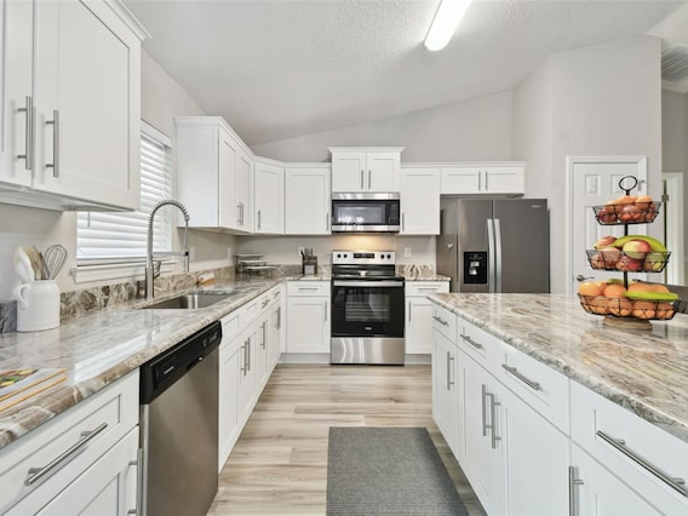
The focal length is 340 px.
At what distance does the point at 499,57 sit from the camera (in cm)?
335

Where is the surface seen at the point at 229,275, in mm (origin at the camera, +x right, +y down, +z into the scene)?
(-1315, 200, 3791)

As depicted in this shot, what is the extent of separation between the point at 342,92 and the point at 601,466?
3360mm

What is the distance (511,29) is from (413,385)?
10.5ft

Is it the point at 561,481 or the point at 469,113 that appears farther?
the point at 469,113

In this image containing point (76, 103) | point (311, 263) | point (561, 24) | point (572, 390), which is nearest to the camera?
point (572, 390)

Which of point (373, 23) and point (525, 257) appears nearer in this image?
point (373, 23)

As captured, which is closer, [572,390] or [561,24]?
[572,390]

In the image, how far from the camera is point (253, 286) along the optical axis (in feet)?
9.19

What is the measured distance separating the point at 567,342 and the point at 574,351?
111 millimetres

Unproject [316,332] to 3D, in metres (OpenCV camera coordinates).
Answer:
(-0.30, 0.80, 3.61)

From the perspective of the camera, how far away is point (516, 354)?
116 cm

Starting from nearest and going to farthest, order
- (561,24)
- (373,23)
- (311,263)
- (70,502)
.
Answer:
(70,502), (373,23), (561,24), (311,263)

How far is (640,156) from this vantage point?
3396mm

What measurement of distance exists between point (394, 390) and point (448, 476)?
1.11 m

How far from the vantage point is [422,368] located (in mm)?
3527

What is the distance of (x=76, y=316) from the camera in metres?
1.47

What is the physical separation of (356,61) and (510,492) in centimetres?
297

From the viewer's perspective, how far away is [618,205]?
1.27m

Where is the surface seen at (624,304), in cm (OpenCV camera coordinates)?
(96, 16, 118)

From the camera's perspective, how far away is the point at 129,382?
91 centimetres

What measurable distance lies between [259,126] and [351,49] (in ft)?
4.87

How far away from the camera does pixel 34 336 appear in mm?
1117
